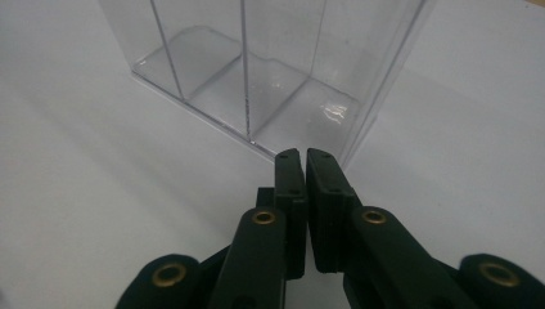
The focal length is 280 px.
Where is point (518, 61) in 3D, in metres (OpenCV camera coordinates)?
(0.160, -0.061, 0.180)

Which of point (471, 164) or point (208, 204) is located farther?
point (471, 164)

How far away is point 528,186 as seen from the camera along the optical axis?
5.01 inches

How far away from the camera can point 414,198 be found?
0.120 meters

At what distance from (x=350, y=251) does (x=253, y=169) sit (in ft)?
0.214

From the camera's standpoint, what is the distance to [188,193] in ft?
0.375

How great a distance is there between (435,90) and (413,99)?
0.058 feet

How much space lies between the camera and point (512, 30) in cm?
19.9

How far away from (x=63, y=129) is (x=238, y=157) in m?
0.082

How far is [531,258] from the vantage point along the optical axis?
4.28 inches

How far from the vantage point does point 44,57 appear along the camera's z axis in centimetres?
15.4

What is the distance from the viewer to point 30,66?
0.490 feet

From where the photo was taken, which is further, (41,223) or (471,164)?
(471,164)

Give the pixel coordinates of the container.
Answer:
(257, 71)

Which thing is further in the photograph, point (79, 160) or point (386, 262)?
point (79, 160)

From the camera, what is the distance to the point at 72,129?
0.128 meters

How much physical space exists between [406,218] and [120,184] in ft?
0.391

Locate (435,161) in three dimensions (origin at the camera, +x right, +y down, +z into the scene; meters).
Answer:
(0.078, 0.003, 0.132)
